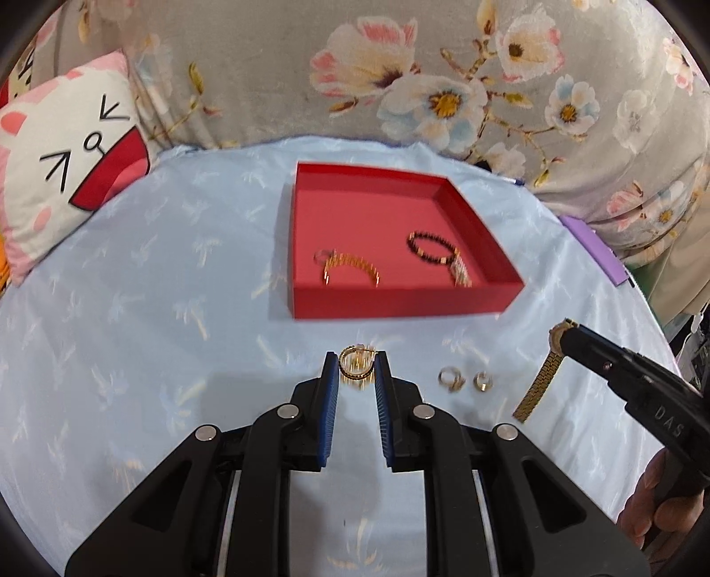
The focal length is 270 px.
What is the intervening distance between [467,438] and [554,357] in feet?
0.409

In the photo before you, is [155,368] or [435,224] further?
[435,224]

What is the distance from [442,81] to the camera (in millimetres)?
380

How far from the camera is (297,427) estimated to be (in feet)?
0.238

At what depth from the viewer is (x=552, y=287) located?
0.344 metres

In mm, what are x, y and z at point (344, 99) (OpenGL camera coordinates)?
(-19, 350, -419)

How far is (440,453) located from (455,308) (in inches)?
8.76

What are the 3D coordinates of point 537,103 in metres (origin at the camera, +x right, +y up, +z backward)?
(0.385, 0.389, -0.379)

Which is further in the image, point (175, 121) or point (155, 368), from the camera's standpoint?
point (175, 121)

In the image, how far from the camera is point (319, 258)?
0.972ft

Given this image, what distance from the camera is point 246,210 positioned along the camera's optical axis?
334mm

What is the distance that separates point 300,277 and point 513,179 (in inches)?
23.50

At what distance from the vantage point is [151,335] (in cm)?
19.5

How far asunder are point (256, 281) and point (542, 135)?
65.1cm

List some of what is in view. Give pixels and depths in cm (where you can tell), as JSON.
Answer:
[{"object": "gold hoop bracelet", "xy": [355, 366]}, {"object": "cat-face pillow", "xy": [66, 164]}, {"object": "black bead bracelet", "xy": [431, 247]}, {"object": "red tray", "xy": [399, 303], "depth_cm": 24.1}]

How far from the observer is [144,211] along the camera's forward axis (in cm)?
30.4

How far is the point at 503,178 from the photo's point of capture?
22.18 inches

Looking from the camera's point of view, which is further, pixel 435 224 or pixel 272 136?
pixel 272 136
